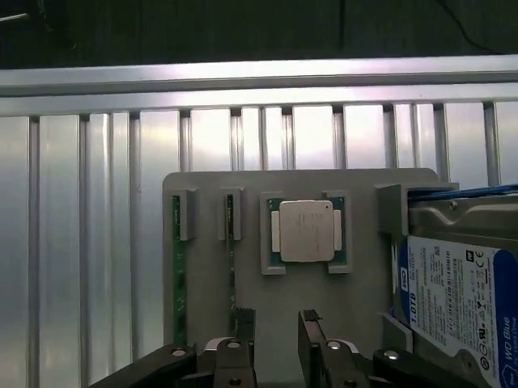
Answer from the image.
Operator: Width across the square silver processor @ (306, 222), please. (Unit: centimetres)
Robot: 3.7 cm
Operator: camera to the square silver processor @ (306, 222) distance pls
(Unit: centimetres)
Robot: 22.2 cm
